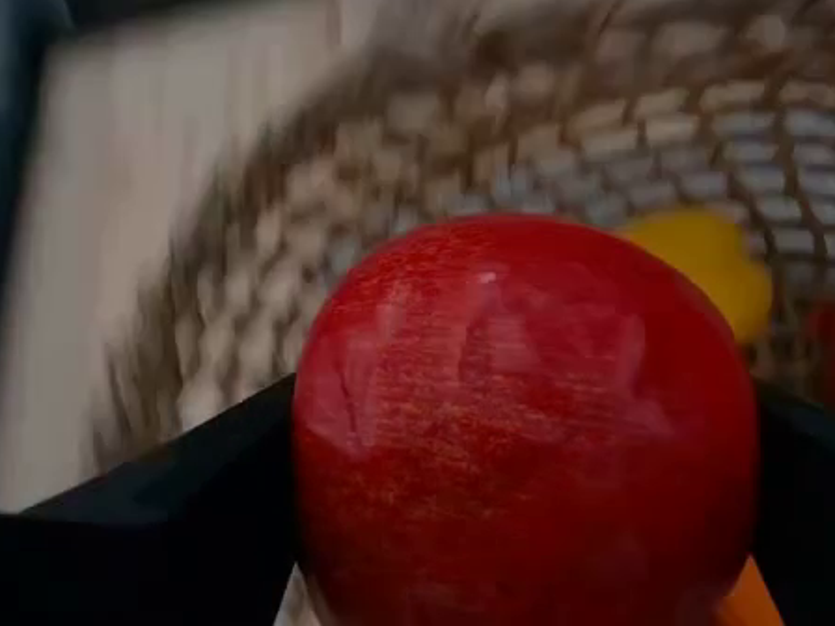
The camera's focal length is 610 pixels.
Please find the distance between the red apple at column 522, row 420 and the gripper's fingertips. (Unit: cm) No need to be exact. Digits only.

3

